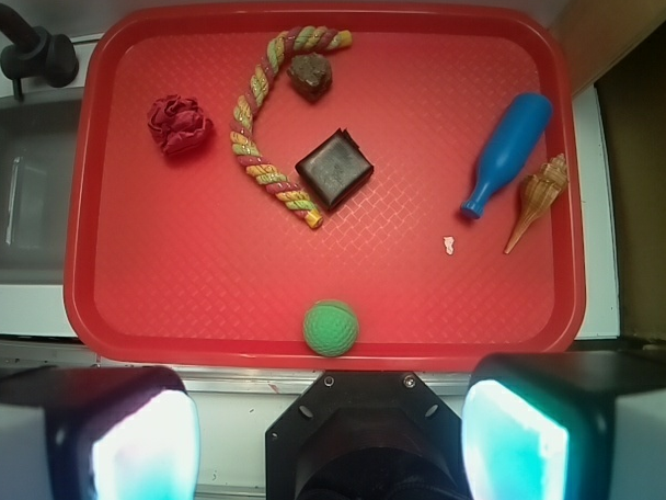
1. What is the true 3D distance from the spot at column 8, row 121 to the spot at column 275, row 375, in centimeters? Roughly is fine.
35
2. Estimate how far from the lens the spot at column 8, row 121 is. Measure in centimeters. Roughly is fine.
31
3. Calculate the distance from the spot at column 288, row 317 to the spot at column 34, row 329. Measure in centimeters. Roughly is fine.
23
4. Check if the spot at column 603, row 178 is closer to camera than the spot at column 319, row 400. (Y/N)
N
5. Report the depth value at the spot at column 288, row 317. Measure in centimeters. Roughly is fine.
29
6. please estimate depth for the spot at column 137, row 273
Measure in centimeters. Roughly is fine.
29
